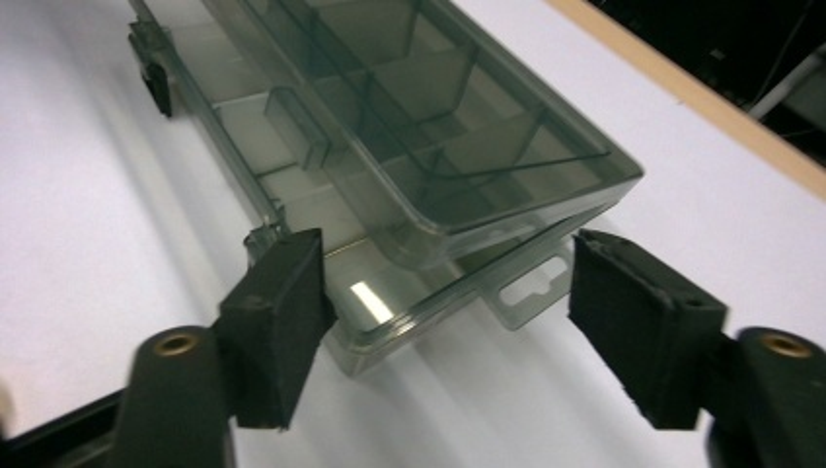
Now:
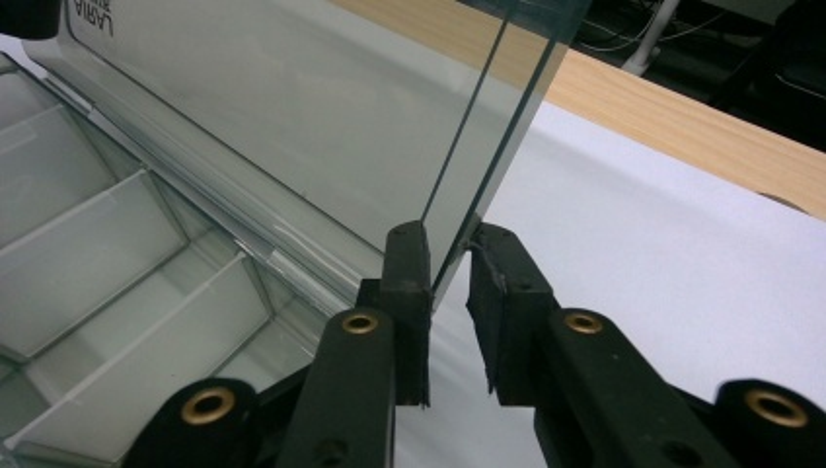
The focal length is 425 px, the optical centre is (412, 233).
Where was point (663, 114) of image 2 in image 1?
[775, 156]
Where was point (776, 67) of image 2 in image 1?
out of view
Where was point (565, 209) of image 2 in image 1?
[703, 181]
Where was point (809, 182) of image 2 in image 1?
out of view
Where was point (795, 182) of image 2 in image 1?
out of view
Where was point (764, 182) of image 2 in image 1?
out of view
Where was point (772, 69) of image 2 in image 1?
out of view
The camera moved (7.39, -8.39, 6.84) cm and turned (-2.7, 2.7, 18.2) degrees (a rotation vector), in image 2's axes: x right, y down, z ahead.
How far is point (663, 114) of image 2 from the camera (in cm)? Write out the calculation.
Match in image 1: (775, 156)
Lens distortion: small
With the camera's turn undone = (775, 156) rotated by (2.7, -2.7, -18.2) degrees = (703, 34)
Disparity in y = 34 - 114 = -80 px
Pixels from centre = 34 - 233 = -199 px
Depth = (focal length · move down - pixels from centre · move ahead) / disparity = (425 · (-8.39) - (-199) · 6.84) / (-80) = (-3565.75 - (-1361.16)) / (-80) = -2204.59 / (-80) = 27.6 cm
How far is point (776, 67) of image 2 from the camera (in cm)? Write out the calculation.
Match in image 1: out of view, so can't triangulate
Estimated depth ≈ 73.0 cm
